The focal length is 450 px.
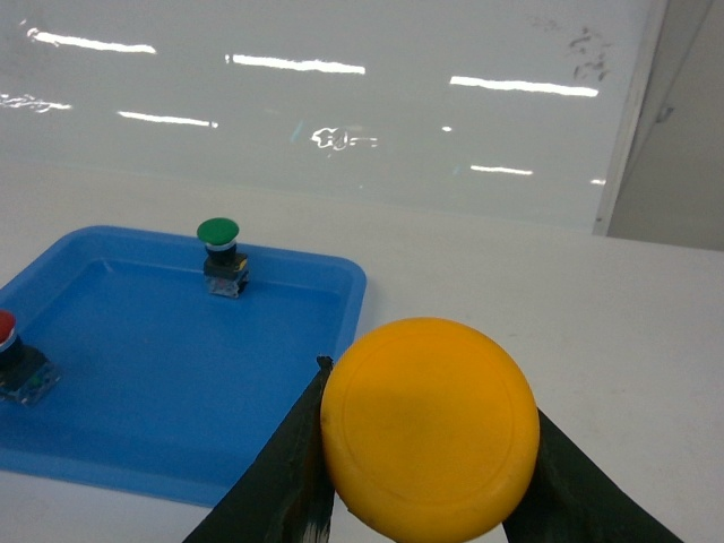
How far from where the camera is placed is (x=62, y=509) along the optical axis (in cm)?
30.2

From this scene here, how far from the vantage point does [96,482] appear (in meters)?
0.289

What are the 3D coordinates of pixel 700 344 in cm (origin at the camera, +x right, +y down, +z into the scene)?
(33.6, 6.3, 45.6)

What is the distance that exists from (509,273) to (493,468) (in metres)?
0.475

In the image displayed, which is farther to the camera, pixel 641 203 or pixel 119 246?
pixel 641 203

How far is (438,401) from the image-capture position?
0.076 m

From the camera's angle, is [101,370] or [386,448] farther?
[101,370]

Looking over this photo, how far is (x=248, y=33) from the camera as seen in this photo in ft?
1.893

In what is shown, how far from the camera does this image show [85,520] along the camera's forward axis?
0.974 ft

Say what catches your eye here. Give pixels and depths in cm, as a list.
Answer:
- white tabletop (634, 328): 46.8 cm
- shallow blue plastic tray (341, 289): 46.4 cm
- yellow round-capped push button (429, 428): 7.4 cm

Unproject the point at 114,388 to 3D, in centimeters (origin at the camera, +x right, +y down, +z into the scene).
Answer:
(-20.7, 8.7, 37.1)

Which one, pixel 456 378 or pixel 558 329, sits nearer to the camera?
pixel 456 378

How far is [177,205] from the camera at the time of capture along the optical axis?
59.0cm

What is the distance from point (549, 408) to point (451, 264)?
0.650 ft

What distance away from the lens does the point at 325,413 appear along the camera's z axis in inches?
3.10

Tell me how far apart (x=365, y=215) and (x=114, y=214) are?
315mm

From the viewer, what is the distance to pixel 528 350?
1.436 ft

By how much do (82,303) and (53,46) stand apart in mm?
406
